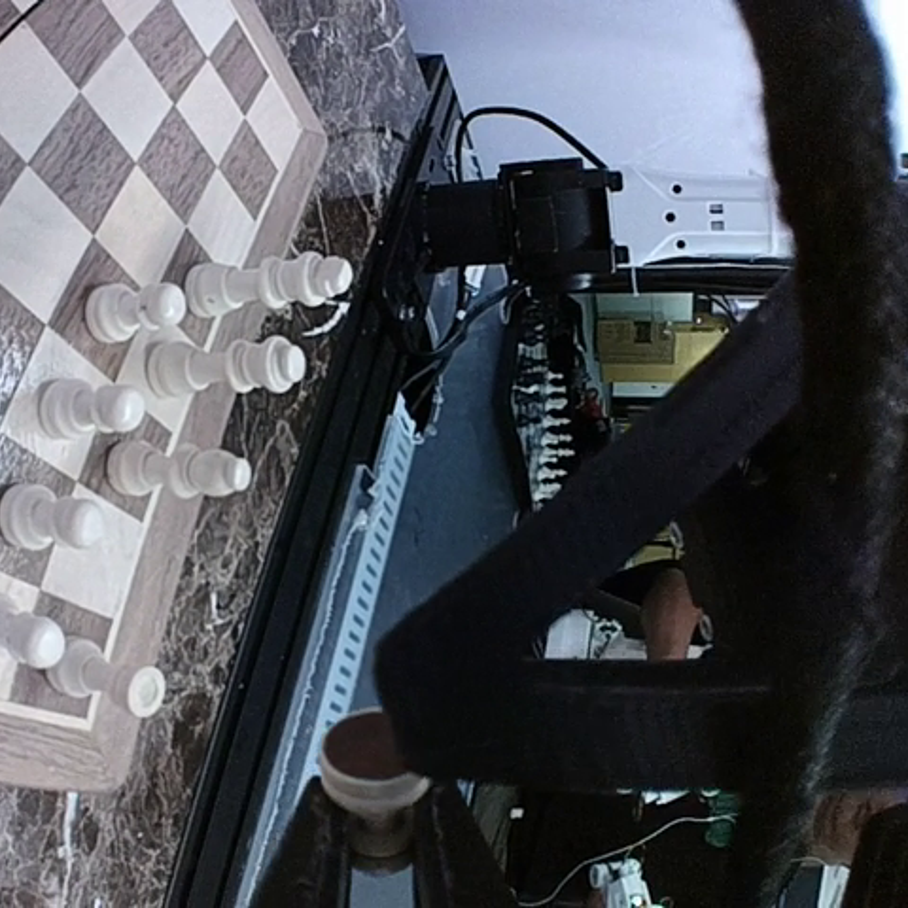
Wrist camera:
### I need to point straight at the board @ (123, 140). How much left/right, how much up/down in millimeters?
Shift 75 millimeters to the left and 104 millimeters up.

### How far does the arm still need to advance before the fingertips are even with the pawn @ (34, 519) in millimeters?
It's 57 millimeters.

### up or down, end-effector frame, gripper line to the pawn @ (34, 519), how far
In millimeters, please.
Estimate: 17 millimeters up.

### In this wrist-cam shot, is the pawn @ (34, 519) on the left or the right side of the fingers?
That's left.

